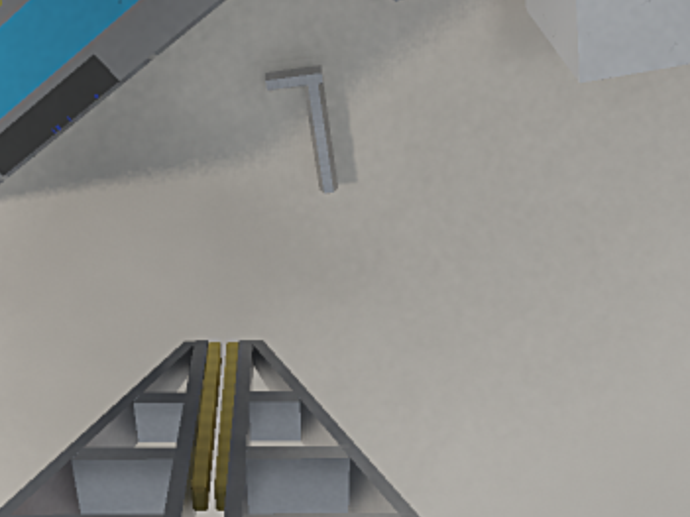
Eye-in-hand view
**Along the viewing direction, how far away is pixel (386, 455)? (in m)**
0.268 m

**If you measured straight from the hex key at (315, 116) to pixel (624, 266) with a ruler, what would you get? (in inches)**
3.7 in

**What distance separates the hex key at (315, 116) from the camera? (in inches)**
7.8 in

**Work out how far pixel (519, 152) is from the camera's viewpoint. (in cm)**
21.1 cm

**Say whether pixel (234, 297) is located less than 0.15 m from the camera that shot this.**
No

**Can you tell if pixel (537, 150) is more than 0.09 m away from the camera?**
Yes

